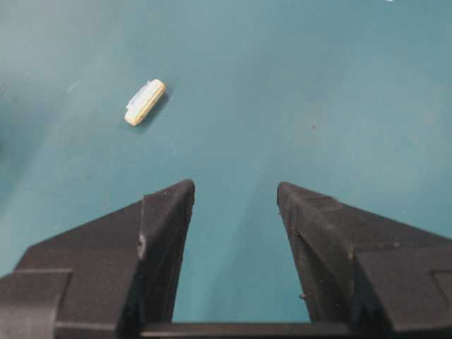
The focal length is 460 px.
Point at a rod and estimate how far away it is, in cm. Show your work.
Pixel: (145, 102)
Opposite edges: (127, 121), (160, 81)
Span in the image = sqrt((160 - 127)**2 + (121 - 81)**2) = 52 px
Actual span ~ 2.5 cm
Depth = focal length * actual span / span in the image = 460 * 2.5 / 52 = 22.1 cm
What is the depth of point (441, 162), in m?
0.232
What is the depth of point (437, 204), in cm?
22.5
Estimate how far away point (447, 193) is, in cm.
22.7
